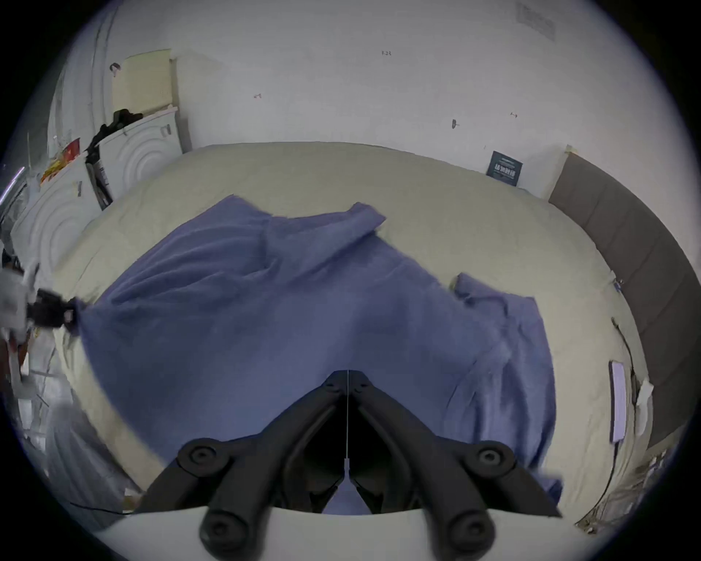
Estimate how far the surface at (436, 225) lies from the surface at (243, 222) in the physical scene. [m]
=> about 0.327 m
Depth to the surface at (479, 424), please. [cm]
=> about 13.4 cm
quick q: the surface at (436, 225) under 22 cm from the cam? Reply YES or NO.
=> NO
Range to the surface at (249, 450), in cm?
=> about 4.5 cm
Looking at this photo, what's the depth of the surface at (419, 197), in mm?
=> about 411 mm
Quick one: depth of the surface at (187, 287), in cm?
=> about 20.9 cm
